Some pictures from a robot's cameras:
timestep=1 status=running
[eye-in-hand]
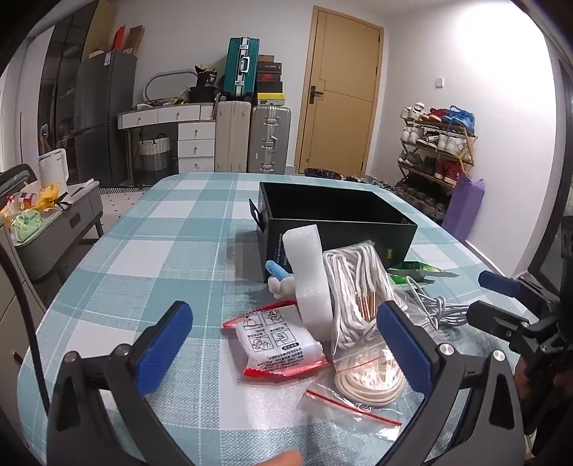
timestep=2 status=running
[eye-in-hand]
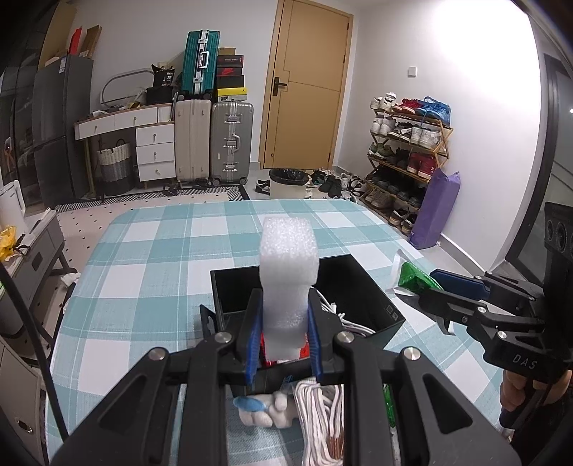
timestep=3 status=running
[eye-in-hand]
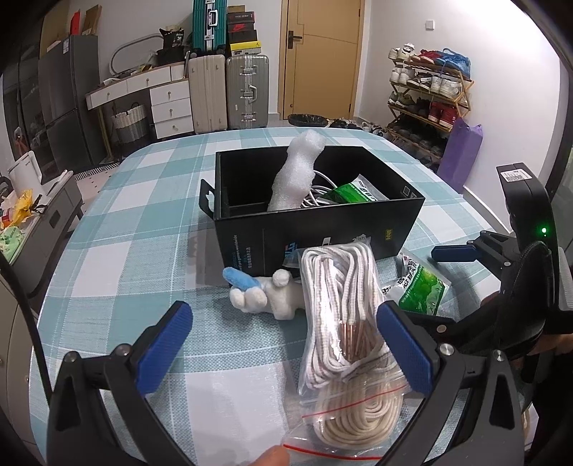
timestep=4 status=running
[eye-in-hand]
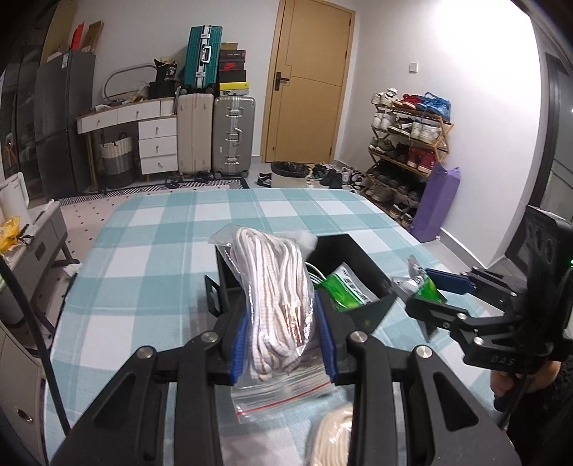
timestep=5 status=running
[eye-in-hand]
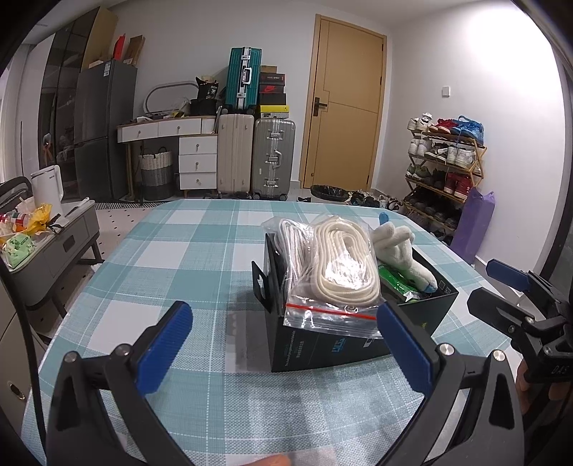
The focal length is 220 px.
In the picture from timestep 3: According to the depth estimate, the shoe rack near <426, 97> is 117.8 cm from the camera.
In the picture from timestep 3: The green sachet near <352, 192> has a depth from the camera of 21.0 cm.
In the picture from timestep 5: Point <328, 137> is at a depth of 224.3 cm.
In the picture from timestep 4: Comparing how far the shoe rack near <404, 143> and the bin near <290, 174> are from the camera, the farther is the shoe rack.
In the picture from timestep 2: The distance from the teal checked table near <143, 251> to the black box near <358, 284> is 35.7 cm.
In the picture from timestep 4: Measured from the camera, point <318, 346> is 10.5 cm away.
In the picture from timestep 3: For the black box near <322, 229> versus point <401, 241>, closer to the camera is the black box near <322, 229>.
